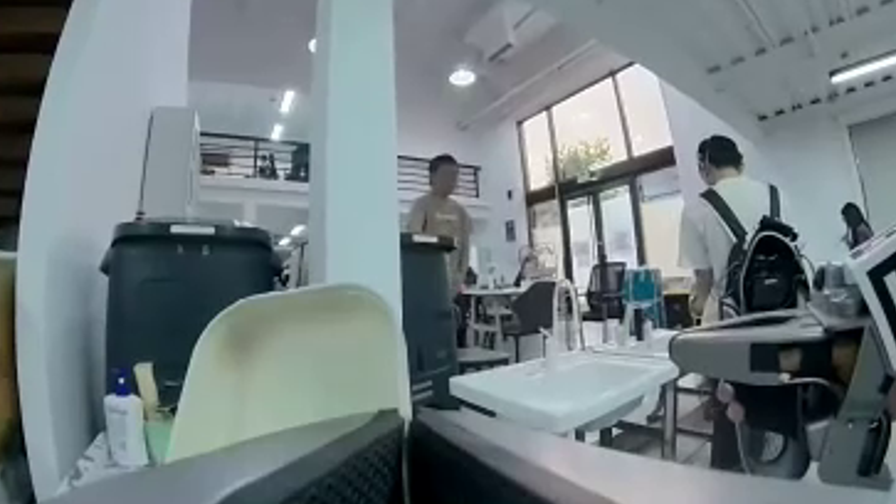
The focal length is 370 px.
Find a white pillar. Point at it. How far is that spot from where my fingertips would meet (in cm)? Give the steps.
Where the fingertips would meet: at (427, 396), depth ≈ 11.0 cm
White pillar: at (356, 77), depth ≈ 106.7 cm
Forward = object depth − fingertip depth = 106.7 − 11.0 = 95.7 cm
Right of the fingertips ≈ -14.2 cm
Down from the fingertips ≈ -49.2 cm
Total distance = √(forward² + right² + down²) = √(95.7² + (-14.2)² + (-49.2)²) = 108.5 cm
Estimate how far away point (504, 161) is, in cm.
677.2
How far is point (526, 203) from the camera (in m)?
7.035
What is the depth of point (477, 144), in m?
6.628
